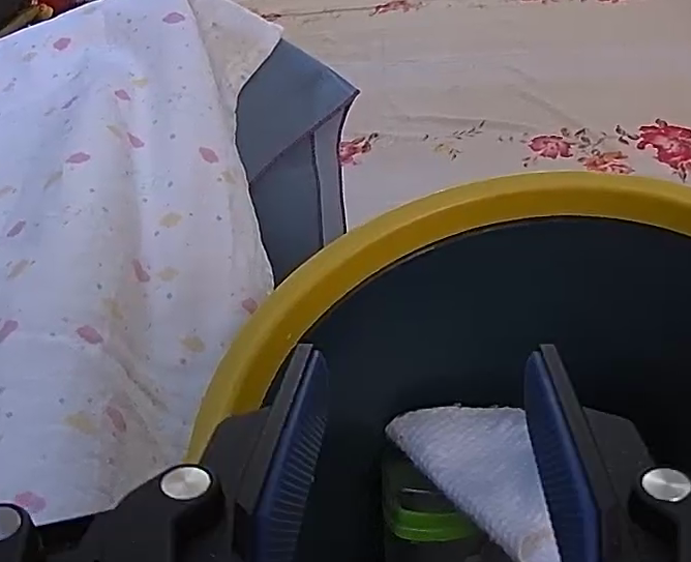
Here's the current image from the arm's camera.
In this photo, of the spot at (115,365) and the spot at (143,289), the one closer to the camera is the spot at (115,365).
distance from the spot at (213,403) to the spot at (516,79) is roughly 1174 mm
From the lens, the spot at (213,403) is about 204 mm away.
